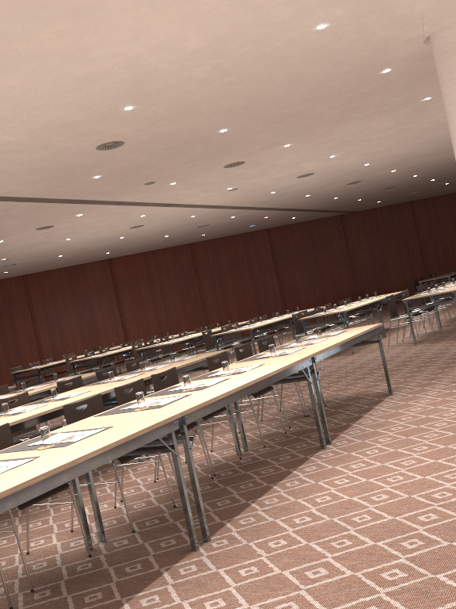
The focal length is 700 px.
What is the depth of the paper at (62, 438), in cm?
423.4
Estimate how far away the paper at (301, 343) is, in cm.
748.0
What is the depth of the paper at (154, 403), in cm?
505.3
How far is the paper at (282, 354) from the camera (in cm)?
693.1
